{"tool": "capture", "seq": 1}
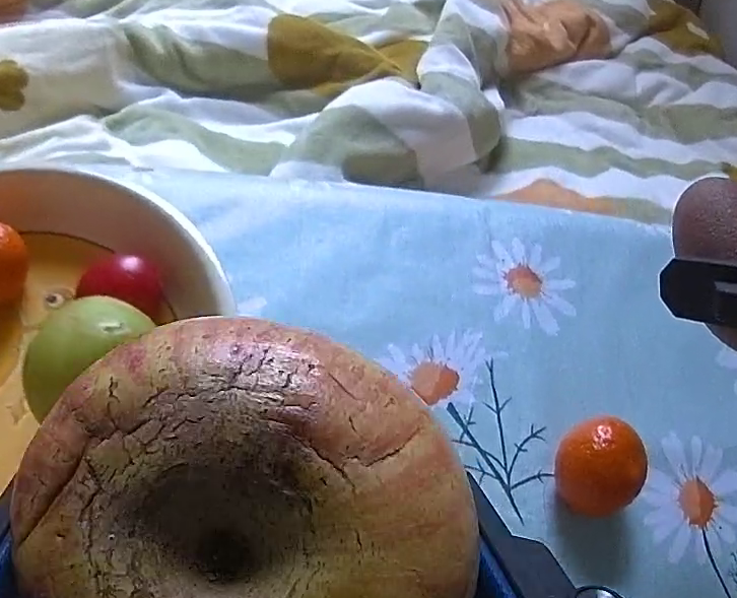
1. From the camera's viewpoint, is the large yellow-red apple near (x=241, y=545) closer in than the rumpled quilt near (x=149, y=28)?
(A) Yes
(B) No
(A) Yes
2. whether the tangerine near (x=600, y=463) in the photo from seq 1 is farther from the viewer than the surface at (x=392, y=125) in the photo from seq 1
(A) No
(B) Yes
(A) No
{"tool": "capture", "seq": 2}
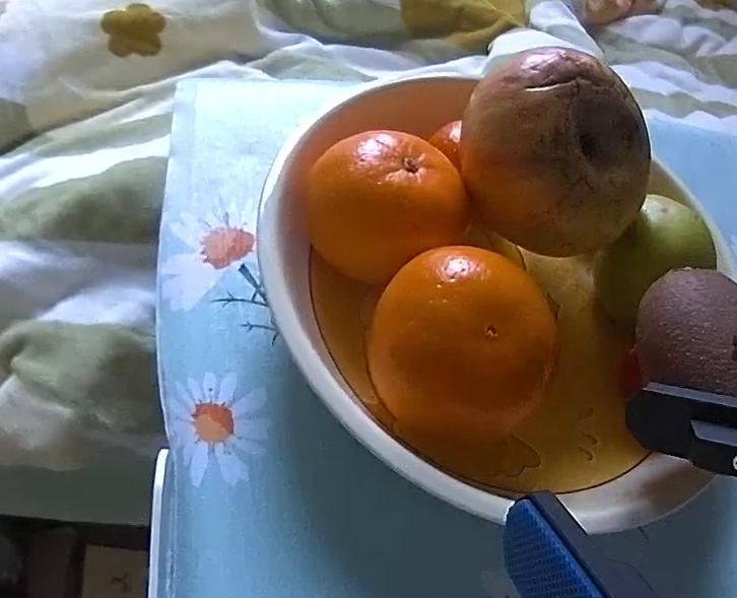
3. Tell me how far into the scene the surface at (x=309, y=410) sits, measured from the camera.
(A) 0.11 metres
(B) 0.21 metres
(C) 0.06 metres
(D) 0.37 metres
(B) 0.21 metres
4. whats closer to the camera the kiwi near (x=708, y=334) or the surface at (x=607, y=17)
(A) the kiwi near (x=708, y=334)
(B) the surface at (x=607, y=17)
(A) the kiwi near (x=708, y=334)
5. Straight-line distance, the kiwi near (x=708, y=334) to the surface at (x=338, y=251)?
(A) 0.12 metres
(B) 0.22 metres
(A) 0.12 metres
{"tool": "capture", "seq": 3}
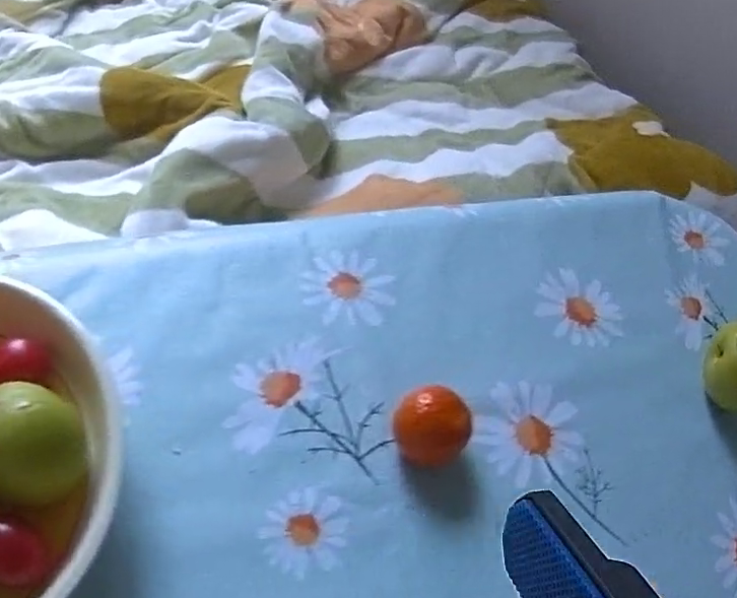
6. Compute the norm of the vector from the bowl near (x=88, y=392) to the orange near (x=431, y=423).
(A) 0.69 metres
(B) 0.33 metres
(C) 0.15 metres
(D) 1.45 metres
(C) 0.15 metres
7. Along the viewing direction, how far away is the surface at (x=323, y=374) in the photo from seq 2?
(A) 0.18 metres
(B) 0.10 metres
(A) 0.18 metres
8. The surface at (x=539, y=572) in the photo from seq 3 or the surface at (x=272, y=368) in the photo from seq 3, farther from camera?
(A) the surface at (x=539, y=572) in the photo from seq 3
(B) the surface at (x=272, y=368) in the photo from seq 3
(B) the surface at (x=272, y=368) in the photo from seq 3
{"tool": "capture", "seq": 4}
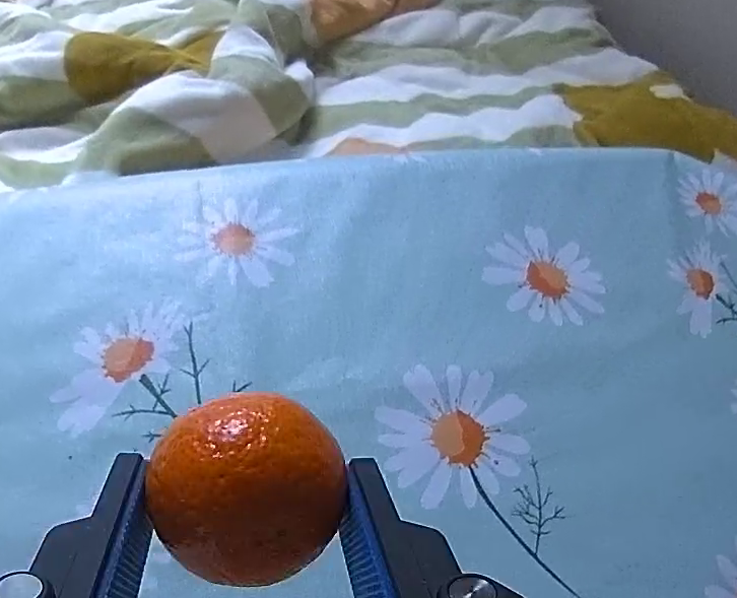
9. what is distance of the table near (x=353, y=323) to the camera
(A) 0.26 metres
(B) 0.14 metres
(A) 0.26 metres
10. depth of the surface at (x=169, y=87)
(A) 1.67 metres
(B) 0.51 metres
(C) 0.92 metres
(B) 0.51 metres
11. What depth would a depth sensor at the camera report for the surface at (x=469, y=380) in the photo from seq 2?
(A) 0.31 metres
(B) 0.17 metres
(B) 0.17 metres
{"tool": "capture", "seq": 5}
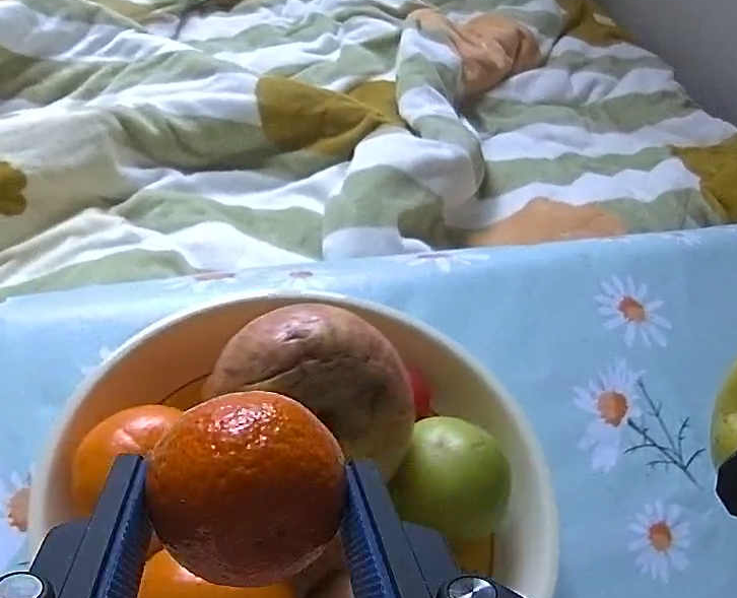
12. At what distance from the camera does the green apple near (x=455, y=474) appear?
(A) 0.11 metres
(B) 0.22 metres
(B) 0.22 metres
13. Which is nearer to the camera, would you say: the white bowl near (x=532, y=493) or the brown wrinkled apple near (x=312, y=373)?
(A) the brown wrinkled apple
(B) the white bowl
(A) the brown wrinkled apple
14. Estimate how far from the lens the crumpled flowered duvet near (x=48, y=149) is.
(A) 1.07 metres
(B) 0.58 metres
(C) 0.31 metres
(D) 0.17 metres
(B) 0.58 metres
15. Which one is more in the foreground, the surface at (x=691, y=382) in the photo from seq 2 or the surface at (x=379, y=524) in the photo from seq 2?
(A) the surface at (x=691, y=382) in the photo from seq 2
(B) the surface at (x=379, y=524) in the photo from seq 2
(A) the surface at (x=691, y=382) in the photo from seq 2
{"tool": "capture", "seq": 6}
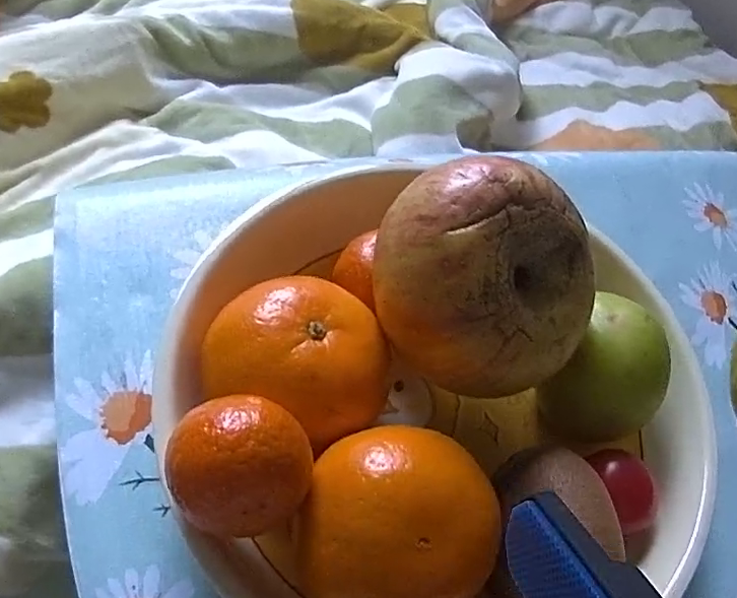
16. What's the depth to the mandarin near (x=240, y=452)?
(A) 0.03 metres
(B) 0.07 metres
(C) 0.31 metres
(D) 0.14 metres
(D) 0.14 metres
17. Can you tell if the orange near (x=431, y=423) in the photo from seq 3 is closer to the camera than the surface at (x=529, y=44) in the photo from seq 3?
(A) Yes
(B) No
(A) Yes
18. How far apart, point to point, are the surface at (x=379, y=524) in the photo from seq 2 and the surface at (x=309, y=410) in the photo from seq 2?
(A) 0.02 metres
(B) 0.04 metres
(B) 0.04 metres
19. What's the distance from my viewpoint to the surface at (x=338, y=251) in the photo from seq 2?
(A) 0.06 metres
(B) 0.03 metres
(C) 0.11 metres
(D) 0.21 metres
(D) 0.21 metres
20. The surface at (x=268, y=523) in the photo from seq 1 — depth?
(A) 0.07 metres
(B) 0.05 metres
(A) 0.07 metres
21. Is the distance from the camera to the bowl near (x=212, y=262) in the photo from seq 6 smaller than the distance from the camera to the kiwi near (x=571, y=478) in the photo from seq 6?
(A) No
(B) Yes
(A) No
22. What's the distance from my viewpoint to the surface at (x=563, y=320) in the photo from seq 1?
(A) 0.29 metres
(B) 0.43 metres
(A) 0.29 metres
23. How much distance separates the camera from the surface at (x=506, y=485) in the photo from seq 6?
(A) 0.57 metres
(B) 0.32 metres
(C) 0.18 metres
(C) 0.18 metres
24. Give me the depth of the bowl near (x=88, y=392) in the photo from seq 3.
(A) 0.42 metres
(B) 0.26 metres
(B) 0.26 metres
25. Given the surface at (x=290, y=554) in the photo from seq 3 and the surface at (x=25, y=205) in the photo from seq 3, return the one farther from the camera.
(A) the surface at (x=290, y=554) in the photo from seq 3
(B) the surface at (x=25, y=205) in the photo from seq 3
(B) the surface at (x=25, y=205) in the photo from seq 3
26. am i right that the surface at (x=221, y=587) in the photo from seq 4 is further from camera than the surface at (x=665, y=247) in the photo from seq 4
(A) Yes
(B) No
(B) No
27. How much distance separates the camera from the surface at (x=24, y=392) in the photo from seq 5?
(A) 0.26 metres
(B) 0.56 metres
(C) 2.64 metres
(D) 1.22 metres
(A) 0.26 metres
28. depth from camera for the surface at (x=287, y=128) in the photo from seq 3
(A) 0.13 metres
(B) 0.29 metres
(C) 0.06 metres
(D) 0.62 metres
(D) 0.62 metres
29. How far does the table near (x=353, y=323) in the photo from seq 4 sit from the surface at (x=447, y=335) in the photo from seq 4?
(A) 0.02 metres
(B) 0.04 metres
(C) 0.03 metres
(B) 0.04 metres
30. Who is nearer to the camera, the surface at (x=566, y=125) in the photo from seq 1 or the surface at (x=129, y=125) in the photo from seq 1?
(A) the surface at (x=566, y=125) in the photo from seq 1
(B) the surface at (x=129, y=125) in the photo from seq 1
(B) the surface at (x=129, y=125) in the photo from seq 1
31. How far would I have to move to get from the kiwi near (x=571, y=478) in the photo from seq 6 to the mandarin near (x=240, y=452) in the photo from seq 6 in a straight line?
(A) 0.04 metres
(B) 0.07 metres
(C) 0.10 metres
(C) 0.10 metres
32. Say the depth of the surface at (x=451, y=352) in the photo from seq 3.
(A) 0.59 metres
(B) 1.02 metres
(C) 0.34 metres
(C) 0.34 metres
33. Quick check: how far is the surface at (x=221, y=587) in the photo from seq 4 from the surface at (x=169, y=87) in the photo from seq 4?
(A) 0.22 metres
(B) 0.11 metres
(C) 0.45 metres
(C) 0.45 metres
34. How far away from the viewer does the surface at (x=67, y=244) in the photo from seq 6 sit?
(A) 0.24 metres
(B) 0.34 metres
(A) 0.24 metres
